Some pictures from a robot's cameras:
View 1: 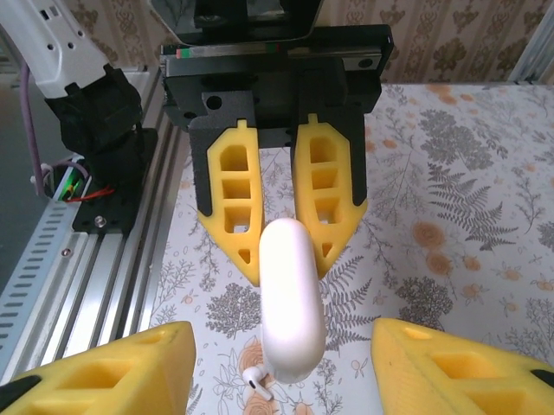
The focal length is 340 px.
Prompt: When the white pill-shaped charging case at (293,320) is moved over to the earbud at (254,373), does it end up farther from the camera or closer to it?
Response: farther

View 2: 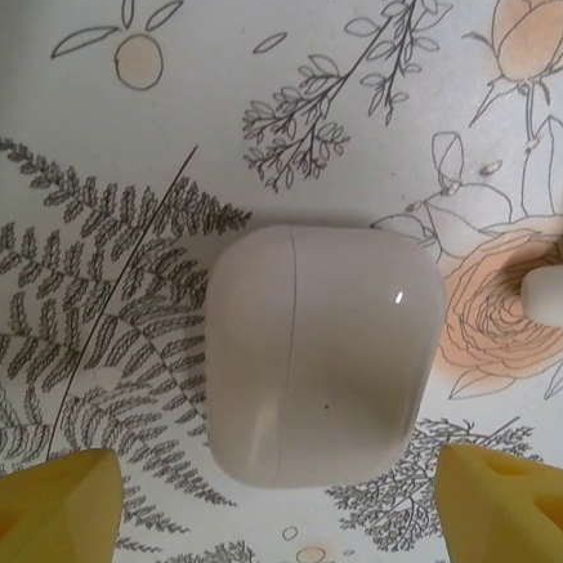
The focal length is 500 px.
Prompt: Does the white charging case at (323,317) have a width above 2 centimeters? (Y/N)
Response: Y.

